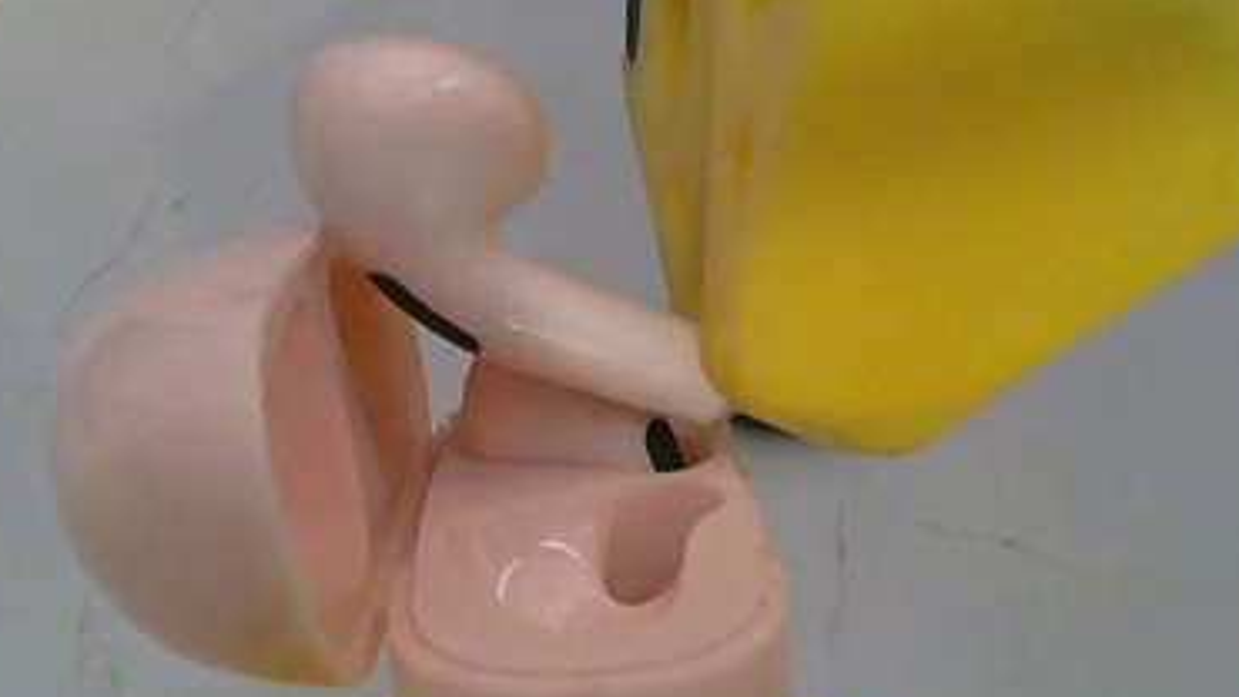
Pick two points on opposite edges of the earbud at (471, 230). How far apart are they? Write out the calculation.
True span ≈ 2.4 cm
Edges: (339, 44), (583, 388)
Apparent span = √((583 − 339)² + (388 − 44)²) = 422 px
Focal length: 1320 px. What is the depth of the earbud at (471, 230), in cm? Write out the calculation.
Depth = focal length × true span ÷ apparent span = 1320 × 2.4 ÷ 422 = 7.5 cm
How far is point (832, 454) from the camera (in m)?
0.298
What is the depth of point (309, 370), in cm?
7.2
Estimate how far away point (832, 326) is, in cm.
7.8
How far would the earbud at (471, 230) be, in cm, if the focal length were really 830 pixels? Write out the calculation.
Depth = focal length × true span ÷ apparent span = 830 × 2.4 ÷ 422 = 4.7 cm
